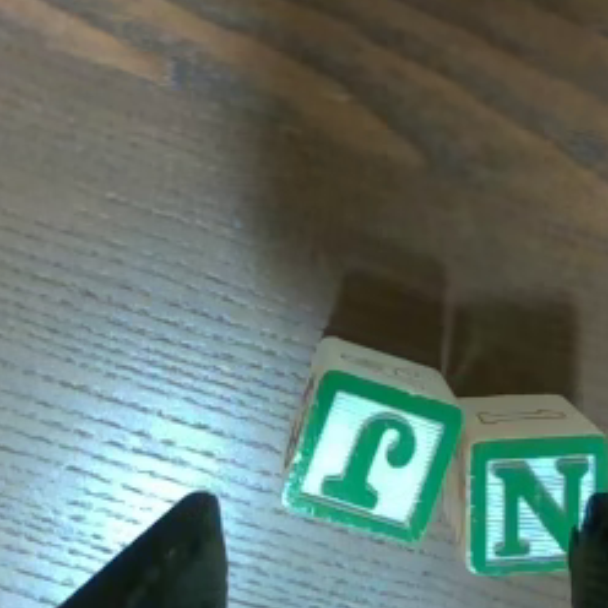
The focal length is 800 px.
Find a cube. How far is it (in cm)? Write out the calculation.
Position in the image: (373, 437)
Endpoints: (298, 419), (448, 464)
Size in the image = sqrt((448 - 298)^2 + (464 - 419)^2) = 157 px
True size ≈ 3.1 cm
Depth = focal length * true size / size in the image = 800 * 3.1 / 157 = 15.8 cm
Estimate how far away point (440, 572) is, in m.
0.194
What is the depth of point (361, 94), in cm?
18.0
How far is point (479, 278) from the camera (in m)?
0.188
